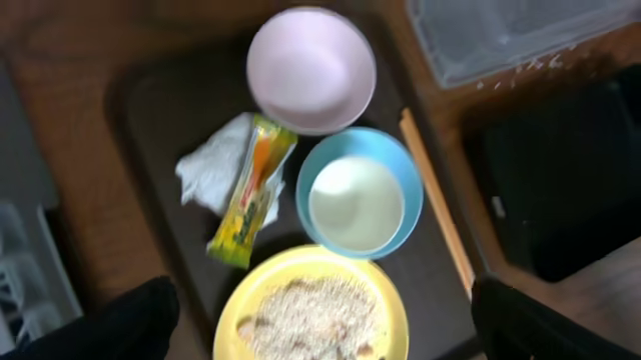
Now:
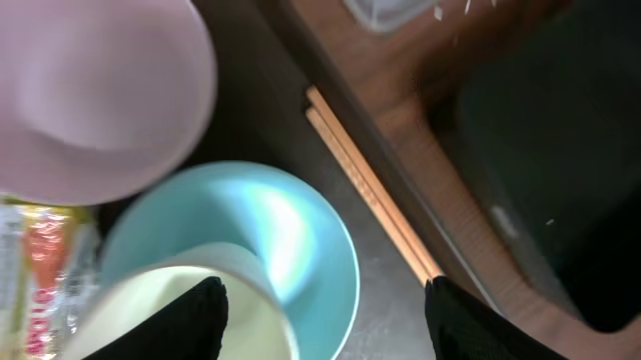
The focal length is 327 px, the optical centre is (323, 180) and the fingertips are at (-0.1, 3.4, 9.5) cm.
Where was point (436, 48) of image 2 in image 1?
[474, 104]
